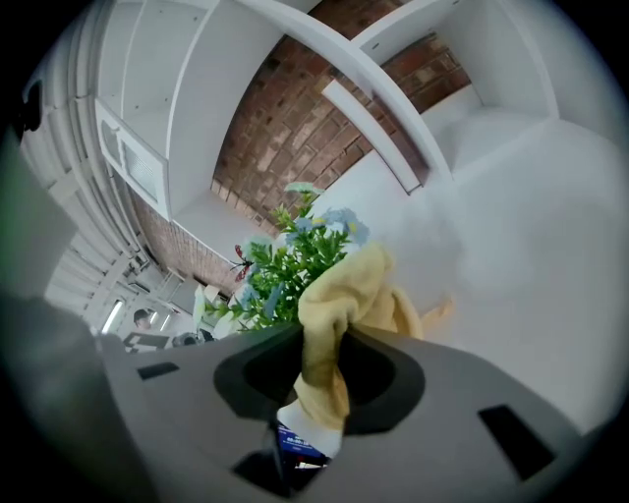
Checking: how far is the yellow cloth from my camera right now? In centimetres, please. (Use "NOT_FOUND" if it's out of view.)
9.4
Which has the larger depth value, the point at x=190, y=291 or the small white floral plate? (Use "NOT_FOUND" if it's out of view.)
NOT_FOUND
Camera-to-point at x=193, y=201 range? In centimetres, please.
53.5
